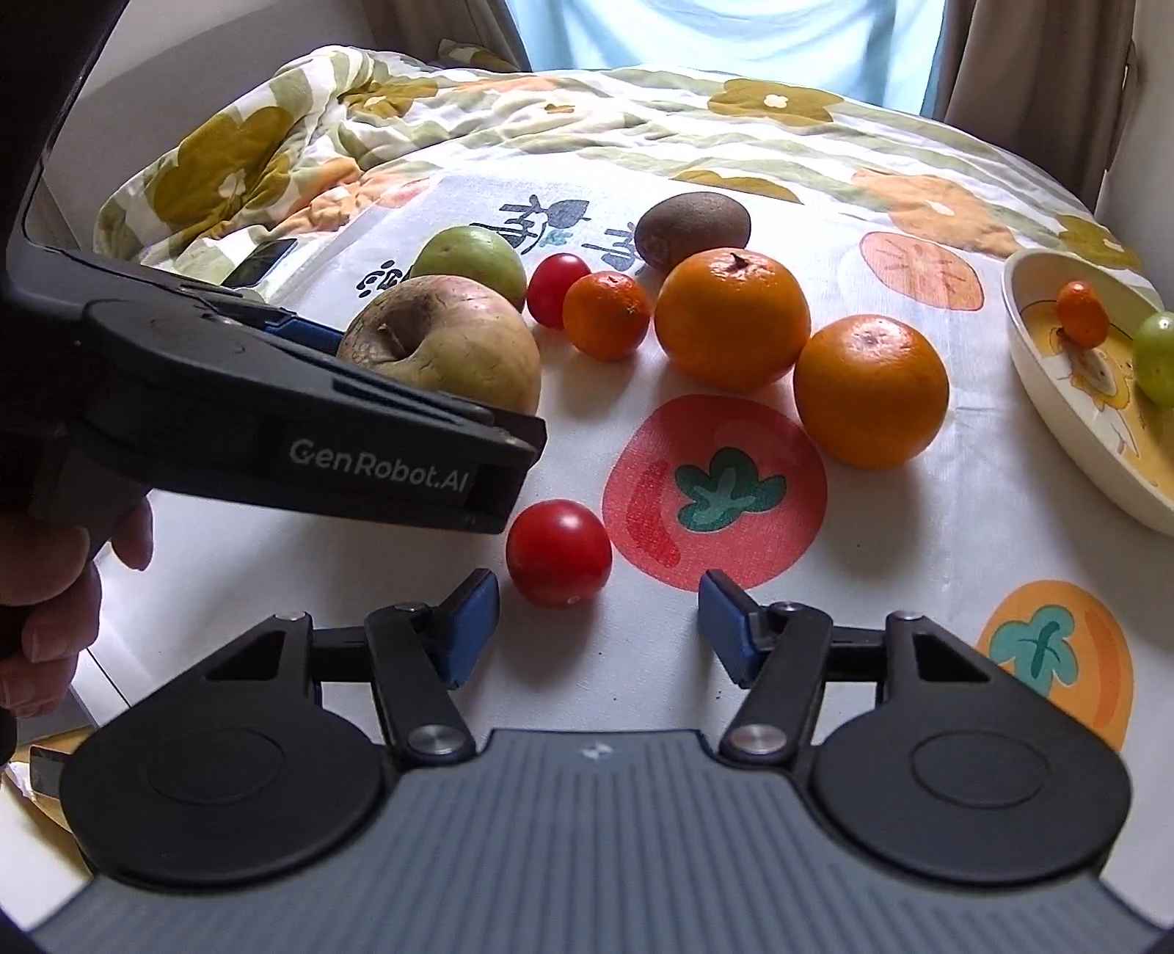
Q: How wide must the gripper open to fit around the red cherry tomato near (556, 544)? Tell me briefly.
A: Maybe 3.0 cm.
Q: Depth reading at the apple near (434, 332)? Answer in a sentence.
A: It's 15.6 cm away.
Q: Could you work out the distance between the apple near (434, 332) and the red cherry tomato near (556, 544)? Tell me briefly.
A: roughly 7.2 cm
